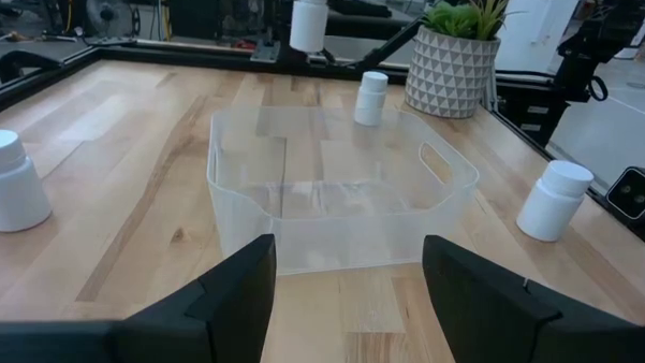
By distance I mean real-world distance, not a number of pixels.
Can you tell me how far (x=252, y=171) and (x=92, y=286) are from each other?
164 mm

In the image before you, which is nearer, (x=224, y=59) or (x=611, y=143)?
(x=224, y=59)

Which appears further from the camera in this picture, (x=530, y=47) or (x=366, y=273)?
(x=530, y=47)

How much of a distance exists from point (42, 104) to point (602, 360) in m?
0.599

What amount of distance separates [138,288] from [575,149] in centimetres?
314.1

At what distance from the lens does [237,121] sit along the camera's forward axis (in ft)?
1.061

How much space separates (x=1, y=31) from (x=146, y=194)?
14.097 feet

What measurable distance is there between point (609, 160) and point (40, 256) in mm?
2968

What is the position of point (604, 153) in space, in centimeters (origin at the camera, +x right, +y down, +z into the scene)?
(192.7, -19.4, 236.8)

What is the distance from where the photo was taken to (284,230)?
0.786ft

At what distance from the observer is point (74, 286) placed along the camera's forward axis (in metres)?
0.234

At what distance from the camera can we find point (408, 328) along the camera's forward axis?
23.1 centimetres

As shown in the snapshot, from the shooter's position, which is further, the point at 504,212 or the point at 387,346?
the point at 504,212

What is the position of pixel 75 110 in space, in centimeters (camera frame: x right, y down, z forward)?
(-32.9, -9.5, 45.8)

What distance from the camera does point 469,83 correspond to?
554mm

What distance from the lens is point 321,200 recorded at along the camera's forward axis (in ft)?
1.131

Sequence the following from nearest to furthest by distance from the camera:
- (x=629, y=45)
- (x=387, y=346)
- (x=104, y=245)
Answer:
1. (x=387, y=346)
2. (x=104, y=245)
3. (x=629, y=45)

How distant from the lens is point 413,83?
0.600m

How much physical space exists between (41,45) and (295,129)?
3899 millimetres

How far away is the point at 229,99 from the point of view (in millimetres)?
543

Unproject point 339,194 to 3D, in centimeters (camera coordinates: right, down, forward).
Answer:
(1.7, 1.4, 35.4)

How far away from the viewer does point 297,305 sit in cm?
23.7

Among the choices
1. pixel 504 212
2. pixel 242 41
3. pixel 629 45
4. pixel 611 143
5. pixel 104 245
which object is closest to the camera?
pixel 104 245
